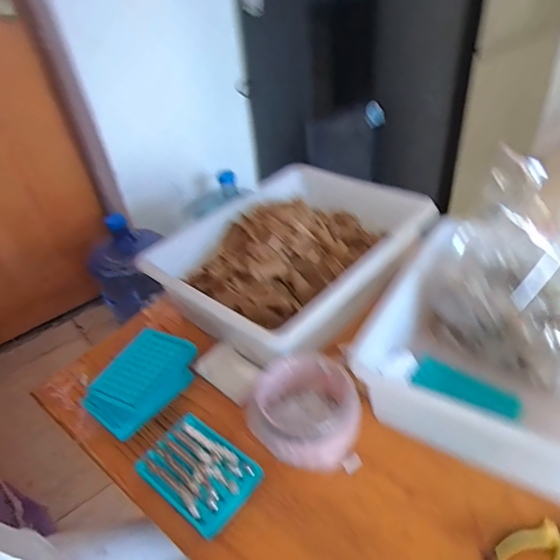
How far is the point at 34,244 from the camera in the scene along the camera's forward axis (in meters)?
1.335

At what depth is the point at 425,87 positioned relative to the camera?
4.638ft

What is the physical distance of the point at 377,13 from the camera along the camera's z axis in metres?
1.397

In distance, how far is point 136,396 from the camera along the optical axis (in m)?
0.596

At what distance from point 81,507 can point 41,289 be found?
70.4cm

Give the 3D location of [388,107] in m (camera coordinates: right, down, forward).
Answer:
(0.374, -0.592, 1.514)

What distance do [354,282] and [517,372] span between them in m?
0.244

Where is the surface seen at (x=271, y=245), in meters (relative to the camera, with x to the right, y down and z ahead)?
(-0.014, -0.053, 0.683)

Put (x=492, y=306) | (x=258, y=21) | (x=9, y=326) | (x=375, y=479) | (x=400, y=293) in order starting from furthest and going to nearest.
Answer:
(x=9, y=326) > (x=258, y=21) > (x=400, y=293) > (x=492, y=306) > (x=375, y=479)

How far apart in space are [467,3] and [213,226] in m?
0.996

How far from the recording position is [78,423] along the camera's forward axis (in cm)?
59.7

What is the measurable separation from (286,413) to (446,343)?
0.857 ft

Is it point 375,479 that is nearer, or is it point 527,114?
point 375,479

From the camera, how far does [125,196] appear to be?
140.7 centimetres

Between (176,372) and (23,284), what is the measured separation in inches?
39.39

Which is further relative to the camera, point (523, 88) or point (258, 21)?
point (523, 88)

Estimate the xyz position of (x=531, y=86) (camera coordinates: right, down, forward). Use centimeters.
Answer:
(81.8, -62.9, 142.4)

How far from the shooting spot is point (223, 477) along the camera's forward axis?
19.78 inches

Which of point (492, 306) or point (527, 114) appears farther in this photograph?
point (527, 114)

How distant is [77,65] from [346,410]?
105.2cm

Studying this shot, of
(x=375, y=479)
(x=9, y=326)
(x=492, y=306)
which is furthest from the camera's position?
(x=9, y=326)

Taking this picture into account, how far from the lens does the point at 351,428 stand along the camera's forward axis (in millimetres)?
505

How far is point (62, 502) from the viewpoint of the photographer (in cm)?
104.5
